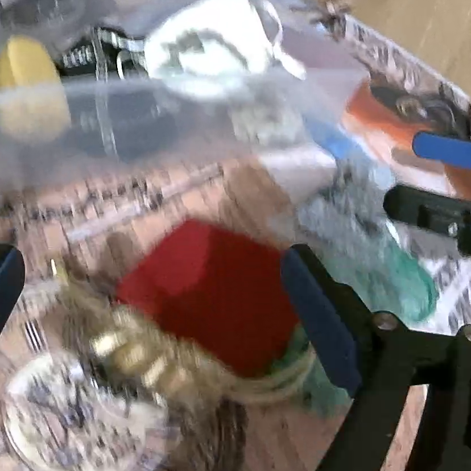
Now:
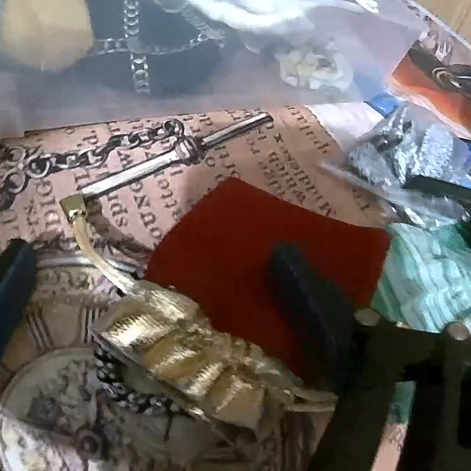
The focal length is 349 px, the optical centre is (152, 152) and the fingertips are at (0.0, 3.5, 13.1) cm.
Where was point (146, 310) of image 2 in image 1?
[110, 321]
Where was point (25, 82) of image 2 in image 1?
[21, 152]
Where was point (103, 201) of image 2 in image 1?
[82, 243]
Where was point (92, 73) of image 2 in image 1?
[73, 143]
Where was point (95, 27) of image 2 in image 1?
[72, 109]
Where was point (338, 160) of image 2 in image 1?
[283, 204]
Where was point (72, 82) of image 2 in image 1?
[59, 150]
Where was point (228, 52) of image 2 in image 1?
[185, 117]
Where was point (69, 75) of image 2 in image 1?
[56, 145]
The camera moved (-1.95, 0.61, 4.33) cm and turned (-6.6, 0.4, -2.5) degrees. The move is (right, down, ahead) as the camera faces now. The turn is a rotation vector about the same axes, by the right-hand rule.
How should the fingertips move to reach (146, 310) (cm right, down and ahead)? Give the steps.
Same point in image 1: (110, 321)
Lens distortion: too large to triangulate
Estimated depth ~ 8.7 cm
Right of the camera ~ -0.2 cm
Down from the camera ~ 4.3 cm
Offset = (right, down, depth) - fingertips = (-0.2, 4.3, 8.7) - (0.0, 3.5, 13.1) = (-0.2, 0.8, -4.4) cm
If I closed now, would that point be between the fingertips? maybe
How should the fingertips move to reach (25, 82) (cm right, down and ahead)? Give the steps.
Same point in image 1: (21, 152)
Lens distortion: too large to triangulate
Estimated depth ~ 12.2 cm
Right of the camera ~ -4.7 cm
Down from the camera ~ -2.6 cm
Offset = (right, down, depth) - fingertips = (-4.7, -2.6, 12.2) - (0.0, 3.5, 13.1) = (-4.7, -6.1, -0.9) cm
If I closed now, would that point be between the fingertips? no
